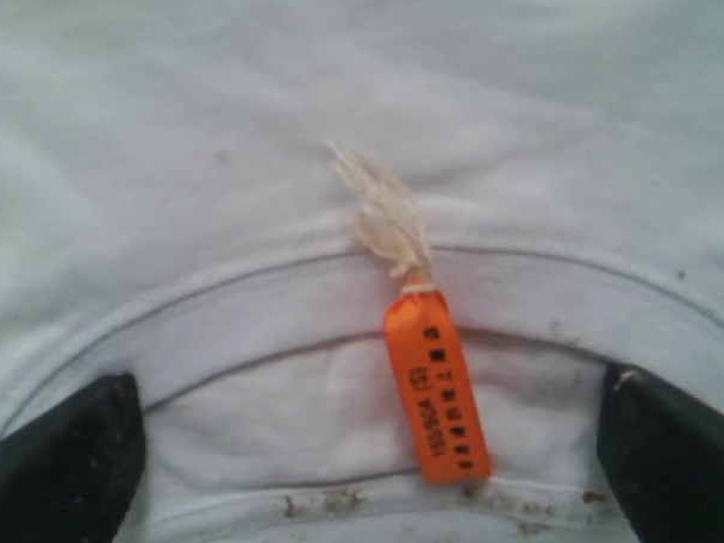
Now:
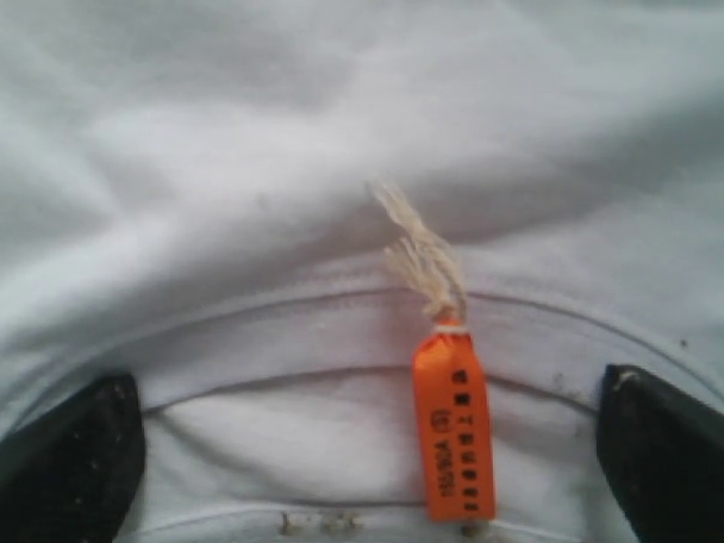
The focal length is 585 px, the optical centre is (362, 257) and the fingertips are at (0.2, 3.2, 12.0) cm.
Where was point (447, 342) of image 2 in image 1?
[415, 301]
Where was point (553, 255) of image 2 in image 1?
[533, 199]
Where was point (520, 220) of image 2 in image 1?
[497, 164]
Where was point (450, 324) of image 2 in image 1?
[418, 283]
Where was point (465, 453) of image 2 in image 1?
[449, 409]
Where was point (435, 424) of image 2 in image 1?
[414, 383]
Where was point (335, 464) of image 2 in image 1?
[333, 440]
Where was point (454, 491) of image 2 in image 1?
[445, 450]
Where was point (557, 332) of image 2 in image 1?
[549, 279]
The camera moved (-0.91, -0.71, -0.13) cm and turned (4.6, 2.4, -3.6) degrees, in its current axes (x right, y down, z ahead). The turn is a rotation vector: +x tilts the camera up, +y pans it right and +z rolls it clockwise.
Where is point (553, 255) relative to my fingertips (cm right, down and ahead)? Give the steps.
In image 1: (533, 199)
Lens distortion: small
Corrected for the turn = (533, 199) rotated by (-4.6, -2.4, 3.6) degrees = (508, 256)
Shift in x = 508 - 553 = -45 px
Pixels from centre = 508 - 362 = 146 px
Depth = (focal length * move right - pixels from centre * move ahead) / shift = (585 * (-0.91) - 146 * (-0.13)) / (-45) = (-532.35 - (-18.98)) / (-45) = -513.37 / (-45) = 11.4 cm
Right of the camera = (x - centre x) * depth / focal length = (553 - 362) * 11.4 / 585 = 3.7 cm
Down from the camera = (y - centre y) * depth / focal length = (255 - 257) * 11.4 / 585 = 0.0 cm
Offset = (right, down, depth) - fingertips = (3.7, 0.0, 11.4) - (0.2, 3.2, 12.0) = (3.5, -3.2, -0.6) cm
Is that point where the fingertips would close? no
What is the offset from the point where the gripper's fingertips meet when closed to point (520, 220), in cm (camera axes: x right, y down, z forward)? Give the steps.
In image 1: (497, 164)
Lens distortion: small
Corrected for the turn = (497, 164) rotated by (-4.6, -2.4, 3.6) degrees = (474, 220)
Shift in x = 474 - 520 = -46 px
Pixels from centre = 474 - 362 = 112 px
Depth = (focal length * move right - pixels from centre * move ahead) / shift = (585 * (-0.91) - 112 * (-0.13)) / (-46) = (-532.35 - (-14.56)) / (-46) = -517.79 / (-46) = 11.3 cm
Right of the camera = (x - centre x) * depth / focal length = (520 - 362) * 11.3 / 585 = 3.1 cm
Down from the camera = (y - centre y) * depth / focal length = (220 - 257) * 11.3 / 585 = -0.7 cm
Offset = (right, down, depth) - fingertips = (3.1, -0.7, 11.3) - (0.2, 3.2, 12.0) = (2.9, -3.9, -0.7) cm
Is that point where the fingertips would close? no
